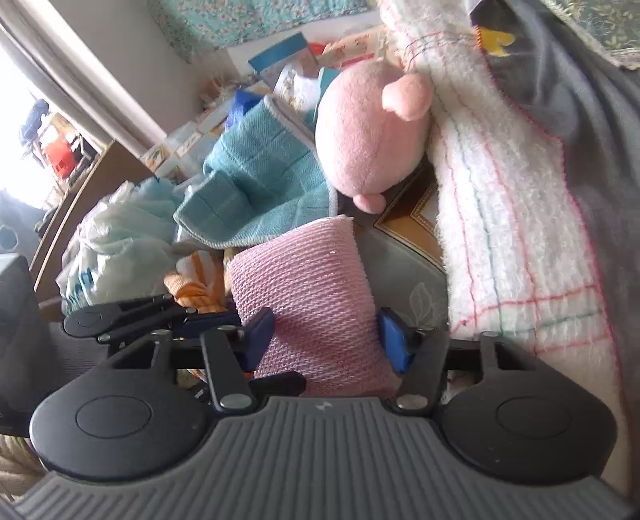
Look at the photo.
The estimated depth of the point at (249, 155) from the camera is 9.1 inches.
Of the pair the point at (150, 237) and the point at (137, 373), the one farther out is the point at (150, 237).
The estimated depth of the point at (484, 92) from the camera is 5.7 inches.
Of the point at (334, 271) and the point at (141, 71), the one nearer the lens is the point at (334, 271).
